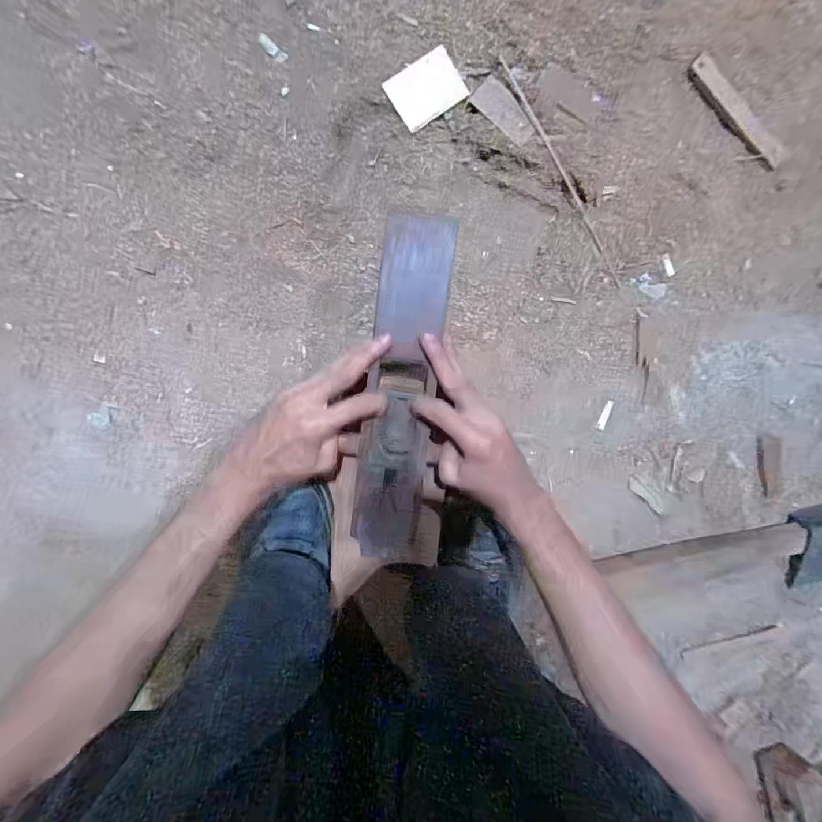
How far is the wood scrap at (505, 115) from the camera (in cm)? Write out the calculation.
Opposite edges: (478, 86), (533, 138)
Physical size ≈ 8.1 cm
Apparent size = sqrt((533 - 478)^2 + (138 - 86)^2) = 76 px
Focal length ≈ 430 px
Distance from the camera = focal length * physical size / apparent size = 430 * 8.1 / 76 = 45.8 cm
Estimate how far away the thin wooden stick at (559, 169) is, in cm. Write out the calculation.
Opposite edges: (500, 54), (619, 285)
Physical size ≈ 28.9 cm
Apparent size = sqrt((619 - 500)^2 + (285 - 54)^2) = 260 px
Distance from the camera = focal length * physical size / apparent size = 430 * 28.9 / 260 = 47.8 cm
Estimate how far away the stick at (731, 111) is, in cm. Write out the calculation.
Opposite edges: (693, 60), (778, 166)
Physical size ≈ 14.8 cm
Apparent size = sqrt((778 - 693)^2 + (166 - 60)^2) = 136 px
Distance from the camera = focal length * physical size / apparent size = 430 * 14.8 / 136 = 46.8 cm
